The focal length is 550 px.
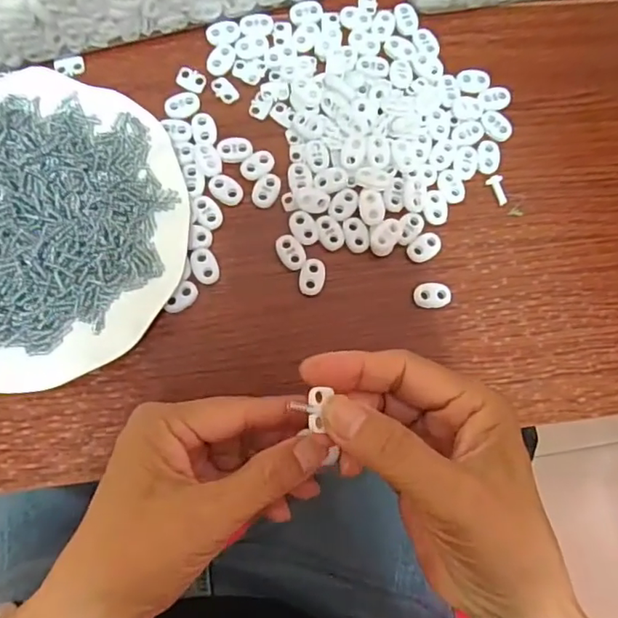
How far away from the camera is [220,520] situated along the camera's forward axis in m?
0.220

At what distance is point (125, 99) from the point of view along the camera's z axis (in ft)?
1.097

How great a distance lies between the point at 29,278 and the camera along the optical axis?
314mm

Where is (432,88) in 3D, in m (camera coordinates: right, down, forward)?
(0.082, -0.146, 0.367)

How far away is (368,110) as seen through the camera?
0.355 m

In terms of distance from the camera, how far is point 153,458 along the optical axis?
0.756ft

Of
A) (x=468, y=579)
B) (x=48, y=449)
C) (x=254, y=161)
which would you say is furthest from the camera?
(x=254, y=161)

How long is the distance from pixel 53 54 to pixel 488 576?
37.6 centimetres

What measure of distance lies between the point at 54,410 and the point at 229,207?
15.8 cm

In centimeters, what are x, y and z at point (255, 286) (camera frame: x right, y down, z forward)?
(-3.3, -1.4, 33.9)

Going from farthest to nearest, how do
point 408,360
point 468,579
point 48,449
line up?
point 48,449 > point 408,360 > point 468,579

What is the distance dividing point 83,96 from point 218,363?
0.595 feet

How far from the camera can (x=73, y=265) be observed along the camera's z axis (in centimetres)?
31.8

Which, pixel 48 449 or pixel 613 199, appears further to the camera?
pixel 613 199

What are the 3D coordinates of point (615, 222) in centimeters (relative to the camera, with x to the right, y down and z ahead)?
(20.4, -5.8, 36.7)

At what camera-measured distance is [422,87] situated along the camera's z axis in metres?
0.367

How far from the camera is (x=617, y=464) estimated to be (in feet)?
2.878

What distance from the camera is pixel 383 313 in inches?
13.45

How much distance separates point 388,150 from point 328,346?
0.130 meters

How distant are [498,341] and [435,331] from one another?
40mm

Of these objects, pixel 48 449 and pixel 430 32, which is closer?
pixel 48 449

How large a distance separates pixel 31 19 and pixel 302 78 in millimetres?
162

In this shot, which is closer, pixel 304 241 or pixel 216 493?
pixel 216 493
